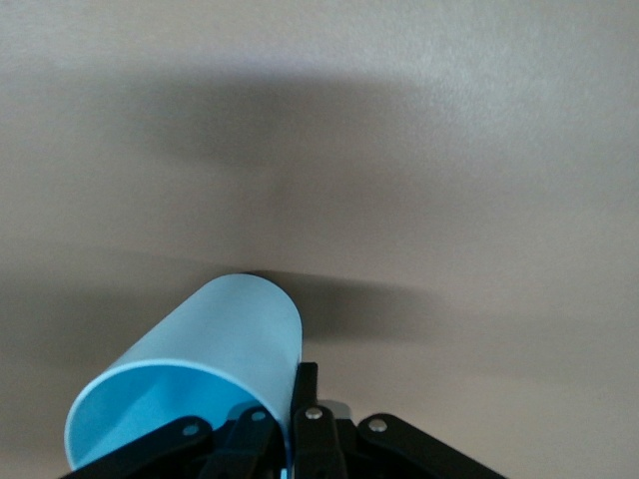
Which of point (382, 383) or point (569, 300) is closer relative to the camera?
point (569, 300)

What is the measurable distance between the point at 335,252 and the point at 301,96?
70mm

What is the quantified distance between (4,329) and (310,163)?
0.20 m

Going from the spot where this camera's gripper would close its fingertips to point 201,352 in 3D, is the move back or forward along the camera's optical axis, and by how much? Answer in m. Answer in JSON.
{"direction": "back", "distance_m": 0.046}

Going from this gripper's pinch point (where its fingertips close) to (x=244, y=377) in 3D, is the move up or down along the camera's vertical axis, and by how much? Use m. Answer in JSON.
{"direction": "up", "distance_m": 0.019}

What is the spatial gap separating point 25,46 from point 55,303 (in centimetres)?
12.5

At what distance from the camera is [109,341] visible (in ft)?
0.69

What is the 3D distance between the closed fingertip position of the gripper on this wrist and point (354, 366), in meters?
0.05

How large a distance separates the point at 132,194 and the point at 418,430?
154 millimetres

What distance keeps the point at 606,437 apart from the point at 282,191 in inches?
8.44

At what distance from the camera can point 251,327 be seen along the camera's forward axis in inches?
5.57

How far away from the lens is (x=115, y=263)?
0.19 meters

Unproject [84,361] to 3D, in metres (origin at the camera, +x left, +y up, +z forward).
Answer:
(0.135, -0.069, 0.217)

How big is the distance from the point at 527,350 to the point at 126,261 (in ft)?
0.67

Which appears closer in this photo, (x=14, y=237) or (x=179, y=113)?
(x=179, y=113)

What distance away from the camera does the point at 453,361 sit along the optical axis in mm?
196

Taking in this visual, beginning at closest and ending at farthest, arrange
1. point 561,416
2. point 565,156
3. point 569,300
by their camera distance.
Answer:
point 565,156 → point 569,300 → point 561,416

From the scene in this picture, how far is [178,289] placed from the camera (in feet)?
0.64

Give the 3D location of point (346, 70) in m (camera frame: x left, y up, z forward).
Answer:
(-0.010, 0.067, 0.151)

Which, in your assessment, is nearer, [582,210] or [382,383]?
[582,210]

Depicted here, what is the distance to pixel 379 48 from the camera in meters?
0.15

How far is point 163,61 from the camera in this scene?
15.6cm

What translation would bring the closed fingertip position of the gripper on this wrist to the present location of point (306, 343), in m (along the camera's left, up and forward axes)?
(-0.003, 0.007, 0.036)

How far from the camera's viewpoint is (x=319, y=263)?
0.18 meters

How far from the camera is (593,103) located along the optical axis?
0.483ft

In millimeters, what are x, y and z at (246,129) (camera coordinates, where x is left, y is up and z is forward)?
(32, 47, 163)

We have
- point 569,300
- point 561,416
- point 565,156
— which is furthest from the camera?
point 561,416
